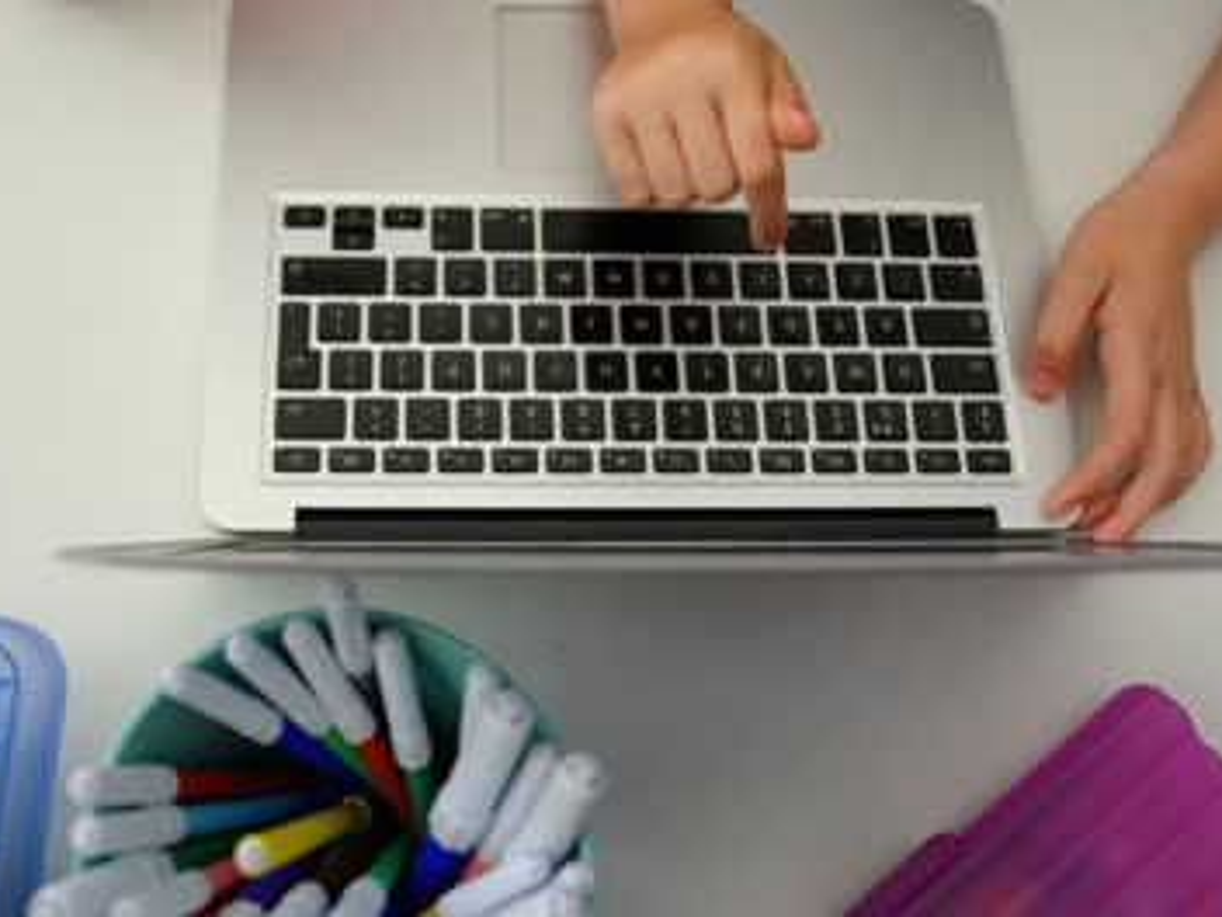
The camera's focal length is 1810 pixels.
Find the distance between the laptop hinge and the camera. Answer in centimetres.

66.7 cm

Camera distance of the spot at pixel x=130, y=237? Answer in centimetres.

72.5 cm

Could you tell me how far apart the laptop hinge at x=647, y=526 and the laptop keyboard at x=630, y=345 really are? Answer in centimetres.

7.0 cm

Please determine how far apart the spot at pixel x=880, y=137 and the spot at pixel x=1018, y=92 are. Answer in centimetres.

7.8 cm

